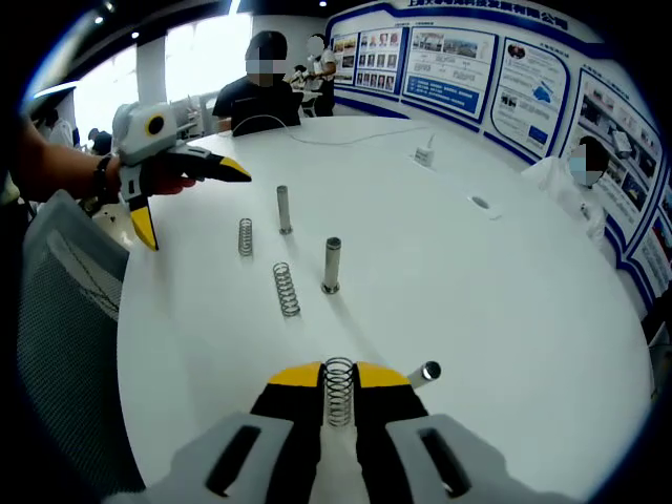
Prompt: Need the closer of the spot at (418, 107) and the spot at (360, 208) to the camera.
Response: The spot at (360, 208)

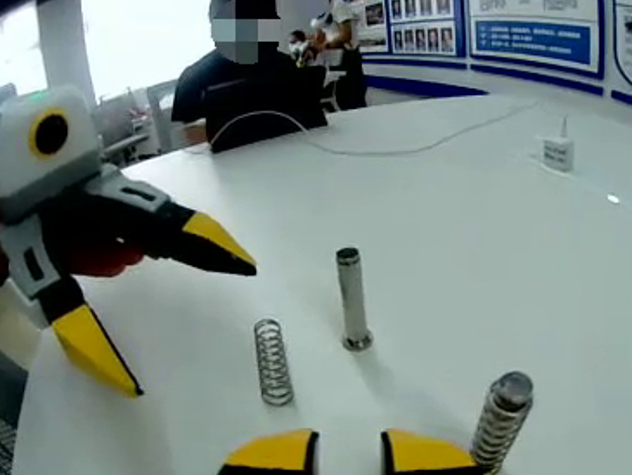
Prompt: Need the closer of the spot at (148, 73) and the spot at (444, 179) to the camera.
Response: The spot at (444, 179)

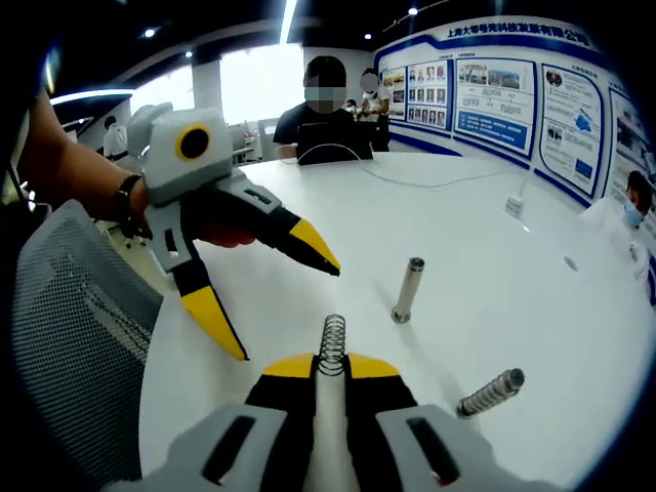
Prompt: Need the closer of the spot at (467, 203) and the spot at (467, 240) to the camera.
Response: The spot at (467, 240)

